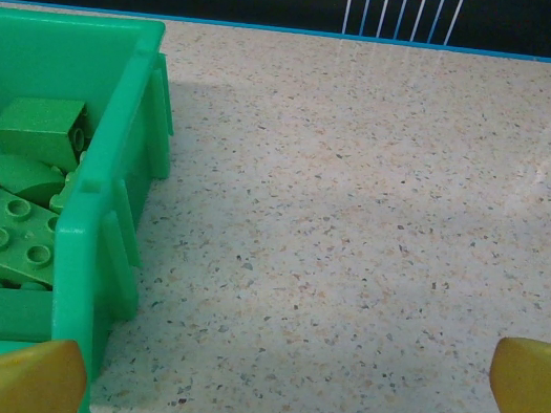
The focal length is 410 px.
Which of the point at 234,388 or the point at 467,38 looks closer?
the point at 234,388

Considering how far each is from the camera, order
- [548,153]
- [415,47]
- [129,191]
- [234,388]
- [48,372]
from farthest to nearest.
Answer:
[415,47] > [548,153] > [129,191] > [234,388] > [48,372]

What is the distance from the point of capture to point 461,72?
37.1 cm

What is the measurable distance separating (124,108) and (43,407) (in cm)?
11.1

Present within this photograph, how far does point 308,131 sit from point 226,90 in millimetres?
77

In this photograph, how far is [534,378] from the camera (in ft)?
0.256

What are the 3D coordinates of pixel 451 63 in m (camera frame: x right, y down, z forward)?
(0.166, -0.135, 0.383)

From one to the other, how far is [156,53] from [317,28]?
288 millimetres

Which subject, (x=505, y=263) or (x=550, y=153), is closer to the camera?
(x=505, y=263)

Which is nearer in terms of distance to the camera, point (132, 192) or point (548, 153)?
point (132, 192)

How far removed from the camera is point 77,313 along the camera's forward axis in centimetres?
11.9

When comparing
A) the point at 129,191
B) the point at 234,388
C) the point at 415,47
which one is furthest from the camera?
the point at 415,47

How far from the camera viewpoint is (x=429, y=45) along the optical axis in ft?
1.412

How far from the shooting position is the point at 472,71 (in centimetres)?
37.4

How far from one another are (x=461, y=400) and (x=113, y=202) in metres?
0.157

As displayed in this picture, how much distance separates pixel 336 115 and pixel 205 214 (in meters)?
0.135

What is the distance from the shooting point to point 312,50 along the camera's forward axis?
376mm

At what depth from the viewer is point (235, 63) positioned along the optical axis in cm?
34.7

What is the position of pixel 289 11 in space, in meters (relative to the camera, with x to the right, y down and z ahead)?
(0.014, -0.201, 0.422)

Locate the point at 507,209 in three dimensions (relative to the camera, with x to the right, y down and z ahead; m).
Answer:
(0.143, 0.002, 0.250)

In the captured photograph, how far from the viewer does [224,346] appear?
176 mm

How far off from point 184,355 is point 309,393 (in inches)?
2.12

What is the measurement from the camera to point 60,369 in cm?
8.5
